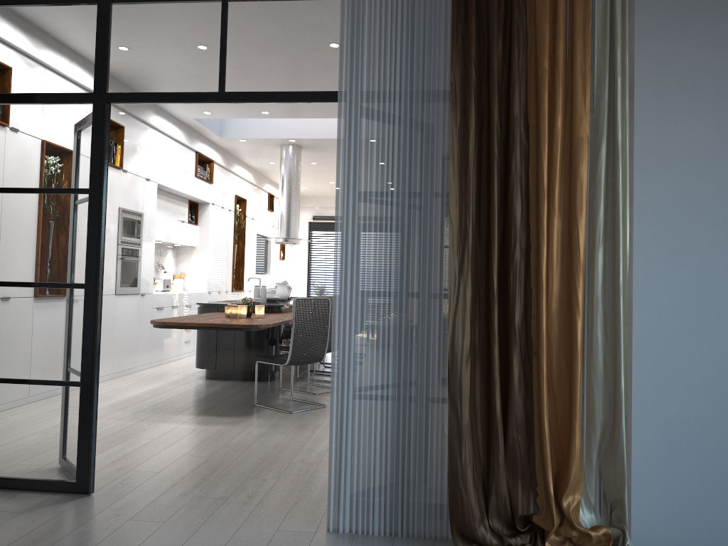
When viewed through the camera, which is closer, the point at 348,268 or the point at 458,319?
the point at 458,319

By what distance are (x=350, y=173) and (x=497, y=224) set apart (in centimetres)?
73

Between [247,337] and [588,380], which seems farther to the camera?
[247,337]

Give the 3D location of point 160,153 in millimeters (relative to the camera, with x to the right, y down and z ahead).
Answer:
(-2671, -1354, 8263)

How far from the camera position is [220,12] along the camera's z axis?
3.38 metres

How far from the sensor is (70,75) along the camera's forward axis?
345 centimetres

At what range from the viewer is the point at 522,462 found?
2764mm

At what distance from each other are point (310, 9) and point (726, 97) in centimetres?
207

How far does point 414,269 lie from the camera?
9.71ft

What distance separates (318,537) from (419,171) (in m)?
1.73

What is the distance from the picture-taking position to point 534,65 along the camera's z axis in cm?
291

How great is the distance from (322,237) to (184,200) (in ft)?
22.8

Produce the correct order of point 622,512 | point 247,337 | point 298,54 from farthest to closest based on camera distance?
point 247,337, point 298,54, point 622,512

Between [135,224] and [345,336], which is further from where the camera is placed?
[135,224]

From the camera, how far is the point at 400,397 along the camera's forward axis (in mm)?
2912

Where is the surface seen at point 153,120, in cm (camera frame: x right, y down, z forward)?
(-265, -171, 794)

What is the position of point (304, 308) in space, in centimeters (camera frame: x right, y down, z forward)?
(-53, 46, 565)

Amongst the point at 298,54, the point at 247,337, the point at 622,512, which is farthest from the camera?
the point at 247,337

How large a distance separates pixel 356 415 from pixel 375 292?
577mm

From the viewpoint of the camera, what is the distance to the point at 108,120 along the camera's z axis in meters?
3.41

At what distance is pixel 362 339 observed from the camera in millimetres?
2940

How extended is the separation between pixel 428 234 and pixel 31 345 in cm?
223

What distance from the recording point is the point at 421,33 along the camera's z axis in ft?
9.82
